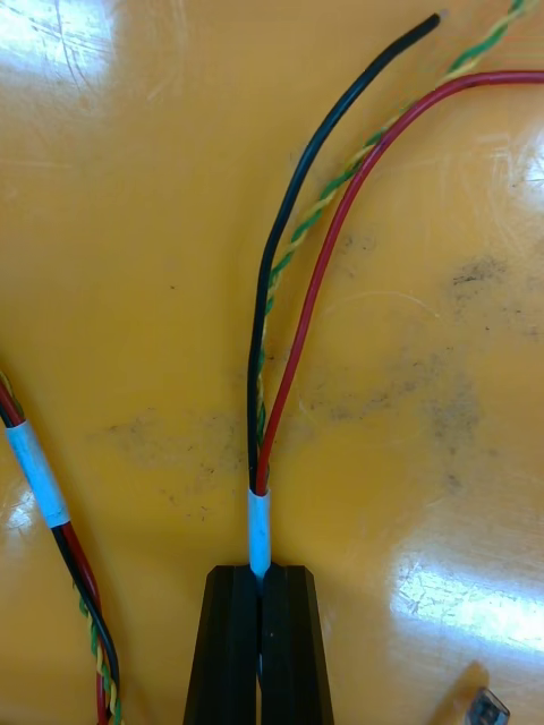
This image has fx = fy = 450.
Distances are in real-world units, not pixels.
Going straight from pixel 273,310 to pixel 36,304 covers 45 millimetres.
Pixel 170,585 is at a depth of 101 millimetres.
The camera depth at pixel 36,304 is 85 millimetres.
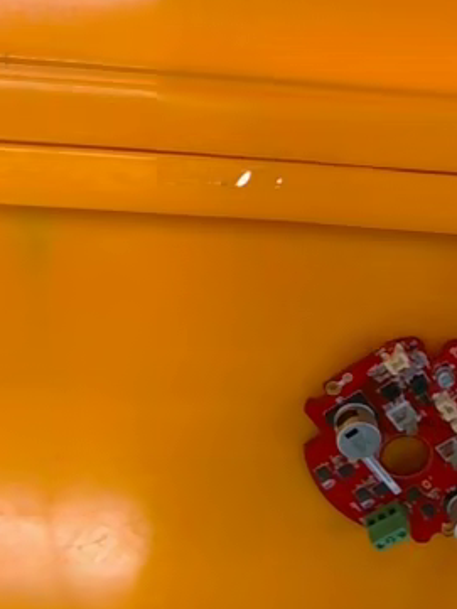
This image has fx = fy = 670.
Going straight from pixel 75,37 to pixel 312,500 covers 197 millimetres.
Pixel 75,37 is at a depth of 217 millimetres.
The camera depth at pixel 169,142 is 171 millimetres.
